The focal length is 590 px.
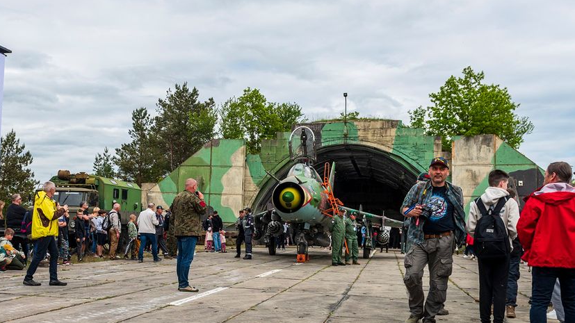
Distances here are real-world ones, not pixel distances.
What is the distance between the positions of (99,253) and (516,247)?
13.2 meters

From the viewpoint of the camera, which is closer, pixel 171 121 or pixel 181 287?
pixel 181 287

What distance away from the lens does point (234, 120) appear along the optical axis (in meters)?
60.6

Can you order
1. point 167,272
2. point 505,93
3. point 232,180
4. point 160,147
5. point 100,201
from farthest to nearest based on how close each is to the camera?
point 160,147
point 505,93
point 232,180
point 100,201
point 167,272

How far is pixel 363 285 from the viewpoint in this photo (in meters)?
11.2

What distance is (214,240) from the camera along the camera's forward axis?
962 inches

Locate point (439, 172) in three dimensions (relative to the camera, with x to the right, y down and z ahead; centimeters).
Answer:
(162, 12, 649)

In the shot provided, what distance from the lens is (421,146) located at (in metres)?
32.0

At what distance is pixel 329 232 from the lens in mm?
18879

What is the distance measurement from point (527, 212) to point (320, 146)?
27.3 metres

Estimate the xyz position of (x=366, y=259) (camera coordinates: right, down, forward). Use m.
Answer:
(2.82, 3.53, 21.32)

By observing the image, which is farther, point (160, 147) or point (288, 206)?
point (160, 147)

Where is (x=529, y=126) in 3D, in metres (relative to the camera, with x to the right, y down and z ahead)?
(25.11, -3.65, 64.35)

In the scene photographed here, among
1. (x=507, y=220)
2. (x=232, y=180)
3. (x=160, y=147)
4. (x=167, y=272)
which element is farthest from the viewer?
(x=160, y=147)

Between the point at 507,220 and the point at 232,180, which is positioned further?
the point at 232,180

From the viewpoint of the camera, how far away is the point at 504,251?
618cm

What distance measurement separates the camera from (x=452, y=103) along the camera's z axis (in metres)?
49.7

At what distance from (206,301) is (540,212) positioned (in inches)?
173

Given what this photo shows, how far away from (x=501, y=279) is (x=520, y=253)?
201cm

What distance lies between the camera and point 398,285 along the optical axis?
1132 cm

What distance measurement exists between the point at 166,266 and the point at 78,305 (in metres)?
7.57

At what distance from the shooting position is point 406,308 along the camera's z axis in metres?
8.05

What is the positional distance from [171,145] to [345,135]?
118 feet
